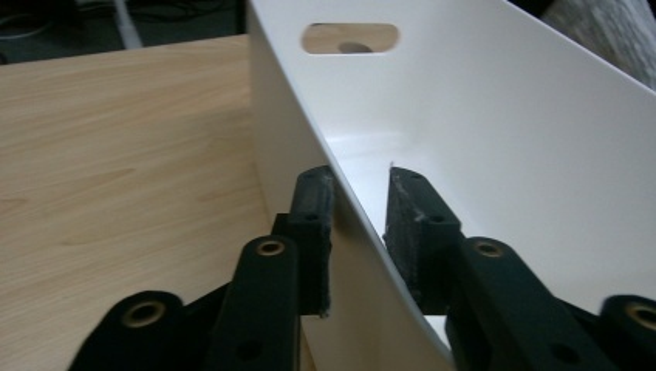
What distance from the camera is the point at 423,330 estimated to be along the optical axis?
0.226ft

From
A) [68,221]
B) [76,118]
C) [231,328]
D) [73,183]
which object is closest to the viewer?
[231,328]

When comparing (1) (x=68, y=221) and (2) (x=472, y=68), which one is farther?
(2) (x=472, y=68)

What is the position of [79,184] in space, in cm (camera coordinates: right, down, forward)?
(-19.1, -0.1, 25.7)

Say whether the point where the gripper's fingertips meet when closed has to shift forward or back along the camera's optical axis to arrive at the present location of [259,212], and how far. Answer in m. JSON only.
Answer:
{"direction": "forward", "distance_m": 0.150}

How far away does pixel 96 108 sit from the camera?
316 mm

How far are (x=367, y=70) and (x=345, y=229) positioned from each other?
225 millimetres

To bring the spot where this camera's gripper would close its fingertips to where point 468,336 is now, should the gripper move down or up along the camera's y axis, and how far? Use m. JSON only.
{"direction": "down", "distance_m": 0.021}

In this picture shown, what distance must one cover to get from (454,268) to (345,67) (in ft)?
0.79

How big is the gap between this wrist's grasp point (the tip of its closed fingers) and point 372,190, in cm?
16.9

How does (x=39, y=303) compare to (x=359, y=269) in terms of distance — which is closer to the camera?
(x=359, y=269)

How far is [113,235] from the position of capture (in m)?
0.23

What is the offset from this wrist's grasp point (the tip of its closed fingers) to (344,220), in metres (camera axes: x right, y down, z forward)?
(-0.005, 0.002, -0.018)

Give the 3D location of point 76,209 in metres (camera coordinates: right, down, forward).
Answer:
(-0.183, 0.017, 0.242)

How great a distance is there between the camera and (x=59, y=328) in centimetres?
19.0

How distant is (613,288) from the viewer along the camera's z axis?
0.655 ft

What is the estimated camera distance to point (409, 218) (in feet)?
0.26

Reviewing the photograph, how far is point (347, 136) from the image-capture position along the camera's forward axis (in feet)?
1.02

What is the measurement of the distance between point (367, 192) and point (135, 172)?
0.19 meters

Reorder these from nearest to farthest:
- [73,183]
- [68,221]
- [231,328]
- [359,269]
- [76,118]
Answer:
[231,328] → [359,269] → [68,221] → [73,183] → [76,118]

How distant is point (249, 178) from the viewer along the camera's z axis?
0.937 ft

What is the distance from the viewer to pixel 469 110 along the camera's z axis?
0.28 m

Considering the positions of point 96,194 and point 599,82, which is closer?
point 599,82

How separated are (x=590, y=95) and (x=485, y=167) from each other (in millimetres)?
87

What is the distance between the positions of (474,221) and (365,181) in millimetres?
93

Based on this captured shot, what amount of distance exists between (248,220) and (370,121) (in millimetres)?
140

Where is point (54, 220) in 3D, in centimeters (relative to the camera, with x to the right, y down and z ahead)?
(-19.2, 2.4, 23.4)
